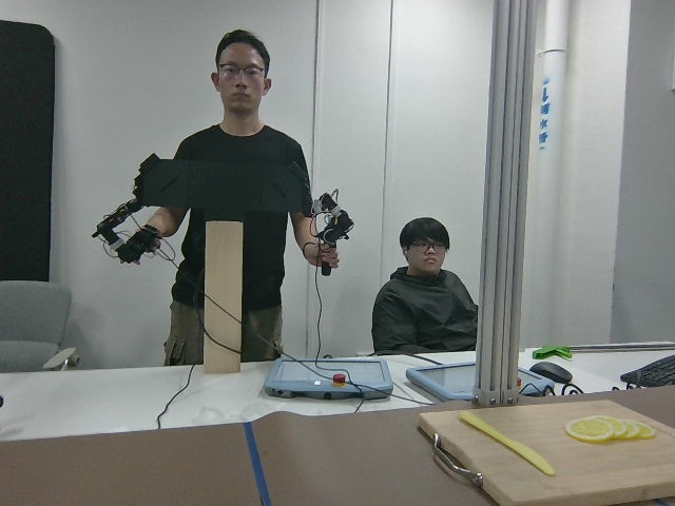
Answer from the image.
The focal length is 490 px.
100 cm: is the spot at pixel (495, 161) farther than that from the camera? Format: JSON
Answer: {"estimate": false}
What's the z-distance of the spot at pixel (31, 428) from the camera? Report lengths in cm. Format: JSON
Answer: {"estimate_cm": 90.4}
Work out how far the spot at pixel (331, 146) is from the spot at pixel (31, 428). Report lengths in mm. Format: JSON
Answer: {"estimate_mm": 2058}
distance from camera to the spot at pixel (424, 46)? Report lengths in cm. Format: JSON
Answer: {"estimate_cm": 279.5}
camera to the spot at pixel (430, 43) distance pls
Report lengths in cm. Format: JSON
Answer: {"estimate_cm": 280.4}
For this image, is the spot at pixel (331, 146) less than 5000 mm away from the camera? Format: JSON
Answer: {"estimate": true}
